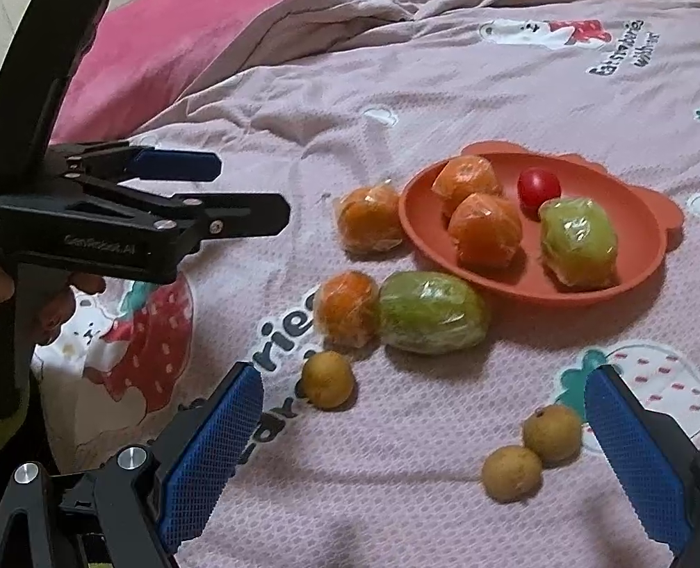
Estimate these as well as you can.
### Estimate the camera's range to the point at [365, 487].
Relative to the camera, the point at [365, 487] sits at a depth of 17.1 cm.

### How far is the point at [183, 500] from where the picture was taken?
Seen from the camera, the point at [183, 500] lies at a depth of 7.5 cm.

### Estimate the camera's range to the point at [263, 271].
Relative to the camera, the point at [263, 271] sits at a depth of 26.4 cm.

